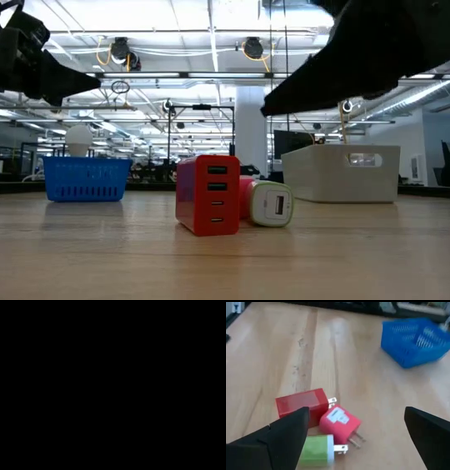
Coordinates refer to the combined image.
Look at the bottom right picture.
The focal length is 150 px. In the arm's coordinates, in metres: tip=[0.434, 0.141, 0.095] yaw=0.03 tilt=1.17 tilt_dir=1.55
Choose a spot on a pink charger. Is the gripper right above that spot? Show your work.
Pink charger: pixel (340, 421)
Where the gripper would land: (343, 455)
Gap right in the picture ≈ -0.006 m
Gap up in the picture ≈ 0.029 m
Picture right, in the arm's axes = (cos(yaw), sin(yaw)) = (cos(0.03), sin(0.03)) = (1.000, 0.030)
Picture up, in the arm's axes = (-sin(yaw), cos(yaw)) = (-0.030, 1.000)
Move = gap right * picture right + gap up * picture up = -0.006 * (1.000, 0.030) + 0.029 * (-0.030, 1.000) = (-0.007, 0.029) m
Target = tip + move = (0.434, 0.141) + (-0.007, 0.029) = (0.427, 0.170) m
Length of the move = sqrt((-0.007)^2 + 0.029^2) = 0.030 m
Lined up (within 0.02 m)? 0.030 >= 0.02, so no
